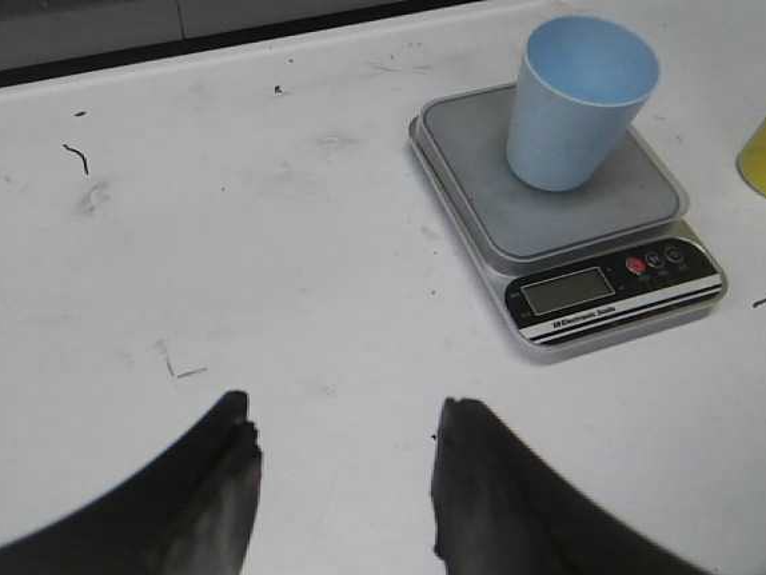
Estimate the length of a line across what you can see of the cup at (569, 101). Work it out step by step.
True size ≈ 6.9 cm
Endpoints: (521, 68), (621, 136)
Size in pixels = √((621 − 521)² + (136 − 68)²) = 121 px
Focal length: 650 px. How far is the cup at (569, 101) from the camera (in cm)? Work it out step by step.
Depth = focal length × true size / size in pixels = 650 × 6.9 / 121 = 37.1 cm
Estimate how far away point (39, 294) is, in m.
0.399
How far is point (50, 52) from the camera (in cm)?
49.8
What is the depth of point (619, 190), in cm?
42.4
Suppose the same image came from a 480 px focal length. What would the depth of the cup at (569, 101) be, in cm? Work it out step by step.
Depth = focal length × true size / size in pixels = 480 × 6.9 / 121 = 27.4 cm
